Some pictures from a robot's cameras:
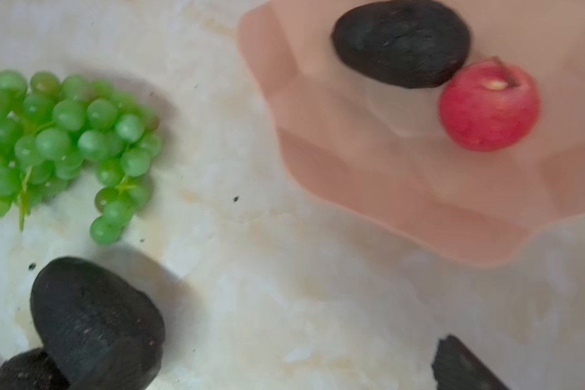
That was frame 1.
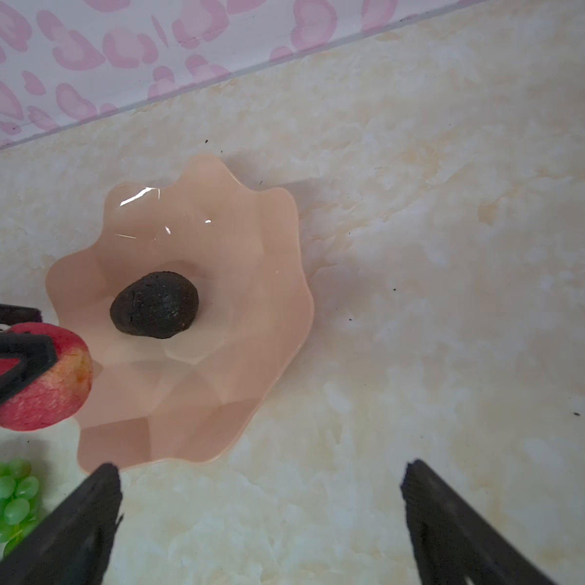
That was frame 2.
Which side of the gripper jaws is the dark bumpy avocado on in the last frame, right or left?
left
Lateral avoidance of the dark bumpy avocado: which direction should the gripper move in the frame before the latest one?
left
